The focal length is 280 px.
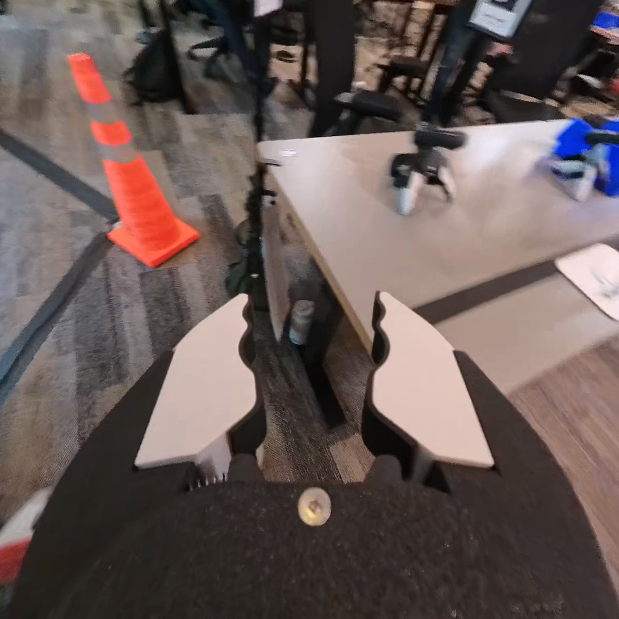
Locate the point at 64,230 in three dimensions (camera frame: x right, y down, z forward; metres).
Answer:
(-1.185, -0.380, 1.363)

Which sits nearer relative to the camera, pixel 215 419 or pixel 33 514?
pixel 215 419

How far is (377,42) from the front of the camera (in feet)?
12.552

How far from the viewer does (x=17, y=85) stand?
1.964m

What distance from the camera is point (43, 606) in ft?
0.137

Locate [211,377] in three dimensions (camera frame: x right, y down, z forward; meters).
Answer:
(-0.029, 0.020, 0.081)

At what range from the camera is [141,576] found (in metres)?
0.042

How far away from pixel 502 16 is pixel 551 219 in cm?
115.4

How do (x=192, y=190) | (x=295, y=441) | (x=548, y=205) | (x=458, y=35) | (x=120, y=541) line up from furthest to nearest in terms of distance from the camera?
(x=458, y=35)
(x=192, y=190)
(x=295, y=441)
(x=548, y=205)
(x=120, y=541)

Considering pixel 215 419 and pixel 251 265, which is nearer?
pixel 215 419

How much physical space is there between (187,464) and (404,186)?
70.4 centimetres

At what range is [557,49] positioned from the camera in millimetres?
1760

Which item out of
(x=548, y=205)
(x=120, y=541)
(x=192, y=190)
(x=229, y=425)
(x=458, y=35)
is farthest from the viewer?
(x=458, y=35)

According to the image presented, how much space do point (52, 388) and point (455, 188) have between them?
4.784ft

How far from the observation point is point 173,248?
1.344m

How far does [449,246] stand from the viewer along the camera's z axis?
0.607 metres

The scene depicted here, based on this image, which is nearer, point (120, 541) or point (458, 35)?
point (120, 541)

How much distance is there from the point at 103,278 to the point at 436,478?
1534 mm

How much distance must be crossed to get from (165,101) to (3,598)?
9.003ft

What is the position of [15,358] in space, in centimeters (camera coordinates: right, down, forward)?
(-107.1, 18.1, 102.3)

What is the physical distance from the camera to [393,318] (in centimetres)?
10.6

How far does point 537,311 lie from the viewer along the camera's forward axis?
1.769 feet

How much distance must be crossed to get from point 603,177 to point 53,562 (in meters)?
1.288
